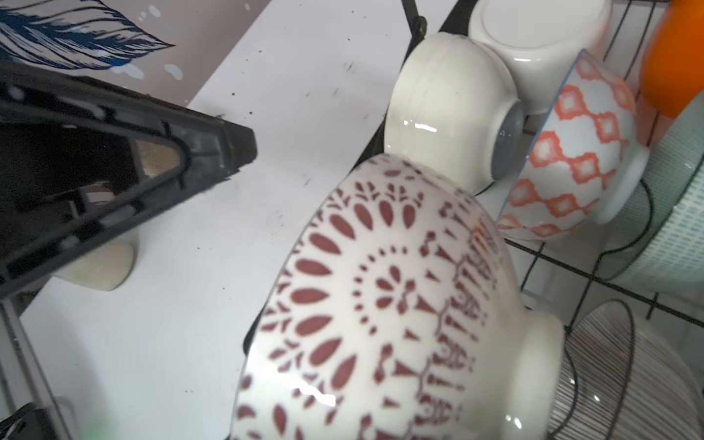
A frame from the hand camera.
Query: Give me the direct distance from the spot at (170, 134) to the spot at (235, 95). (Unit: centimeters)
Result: 43.3 centimeters
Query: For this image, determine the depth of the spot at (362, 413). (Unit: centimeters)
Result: 6.0 centimeters
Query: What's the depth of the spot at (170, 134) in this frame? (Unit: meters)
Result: 0.107 meters
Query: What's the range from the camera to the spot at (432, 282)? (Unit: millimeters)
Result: 68 millimeters
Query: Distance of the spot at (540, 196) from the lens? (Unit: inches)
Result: 6.6 inches
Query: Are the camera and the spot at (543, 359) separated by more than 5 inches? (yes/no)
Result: no
